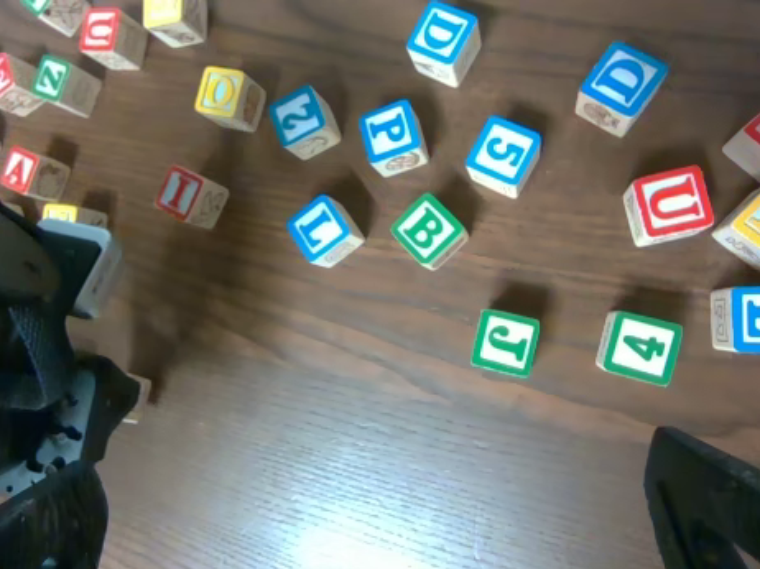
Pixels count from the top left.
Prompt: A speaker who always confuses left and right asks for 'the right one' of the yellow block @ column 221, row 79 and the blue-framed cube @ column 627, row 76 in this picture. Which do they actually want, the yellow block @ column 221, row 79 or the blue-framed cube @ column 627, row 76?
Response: The yellow block.

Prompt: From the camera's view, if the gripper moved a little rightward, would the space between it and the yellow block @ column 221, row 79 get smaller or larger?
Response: Larger.

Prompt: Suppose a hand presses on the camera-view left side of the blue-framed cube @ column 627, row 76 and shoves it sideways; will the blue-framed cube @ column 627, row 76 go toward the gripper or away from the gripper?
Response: Away from the gripper.

